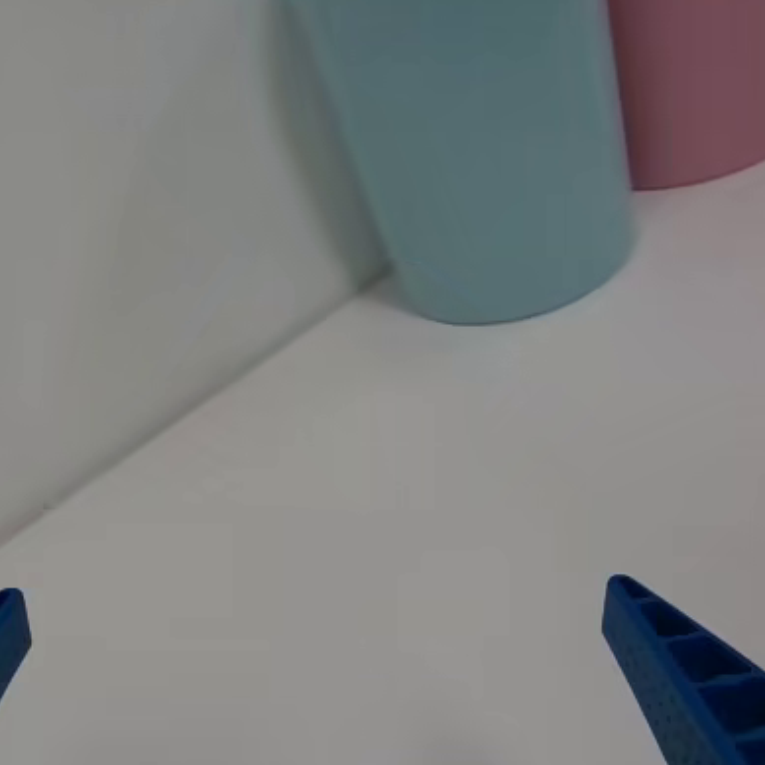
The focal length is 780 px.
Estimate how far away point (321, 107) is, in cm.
48.2
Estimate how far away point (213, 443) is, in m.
0.460
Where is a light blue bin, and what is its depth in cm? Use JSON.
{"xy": [465, 44], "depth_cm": 35.9}
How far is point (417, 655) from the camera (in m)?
0.284
